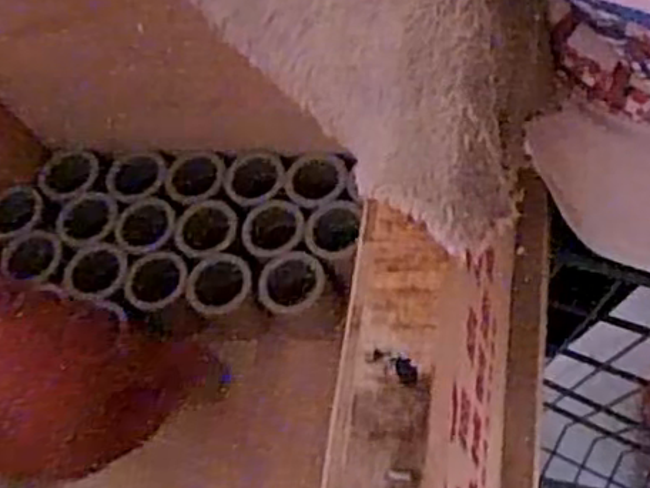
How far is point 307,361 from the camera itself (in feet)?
1.37

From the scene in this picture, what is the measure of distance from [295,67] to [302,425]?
220mm

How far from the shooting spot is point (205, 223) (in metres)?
0.46

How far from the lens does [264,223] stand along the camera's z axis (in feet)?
1.47

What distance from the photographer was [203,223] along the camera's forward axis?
456 mm

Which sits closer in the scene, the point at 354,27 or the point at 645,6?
the point at 645,6

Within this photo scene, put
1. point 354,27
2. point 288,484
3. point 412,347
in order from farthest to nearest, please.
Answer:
point 288,484 > point 354,27 > point 412,347

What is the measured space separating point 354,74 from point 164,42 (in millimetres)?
276

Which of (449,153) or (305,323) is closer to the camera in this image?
(449,153)

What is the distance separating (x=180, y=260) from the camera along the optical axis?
1.476ft

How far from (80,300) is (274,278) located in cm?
9.3

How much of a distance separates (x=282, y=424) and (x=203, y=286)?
78 mm

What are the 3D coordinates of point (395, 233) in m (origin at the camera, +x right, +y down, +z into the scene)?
(0.014, -0.002, 0.166)

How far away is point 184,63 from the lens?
1.548 feet

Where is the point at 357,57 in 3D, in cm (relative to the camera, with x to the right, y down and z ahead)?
(0.8, -4.3, 20.6)

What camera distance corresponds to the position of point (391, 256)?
0.17 m

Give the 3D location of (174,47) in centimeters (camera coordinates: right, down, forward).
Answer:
(-7.2, -9.9, 46.6)

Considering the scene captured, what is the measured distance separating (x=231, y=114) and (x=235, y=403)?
0.491 ft

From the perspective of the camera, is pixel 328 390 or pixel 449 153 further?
pixel 328 390

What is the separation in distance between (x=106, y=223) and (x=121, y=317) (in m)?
0.06

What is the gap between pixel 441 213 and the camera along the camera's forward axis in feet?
0.53

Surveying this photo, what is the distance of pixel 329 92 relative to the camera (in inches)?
8.63

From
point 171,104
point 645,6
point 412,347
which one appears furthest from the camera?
point 171,104
